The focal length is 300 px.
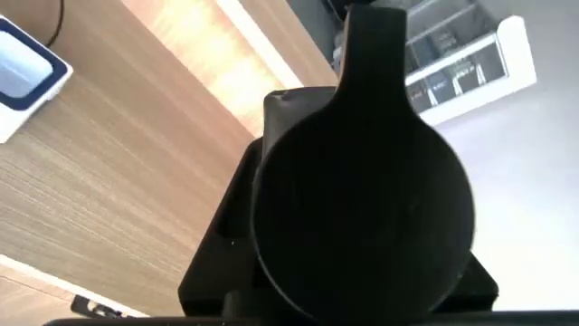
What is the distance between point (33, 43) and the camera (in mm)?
363

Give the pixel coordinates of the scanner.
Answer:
[22,73]

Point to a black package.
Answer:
(234, 254)
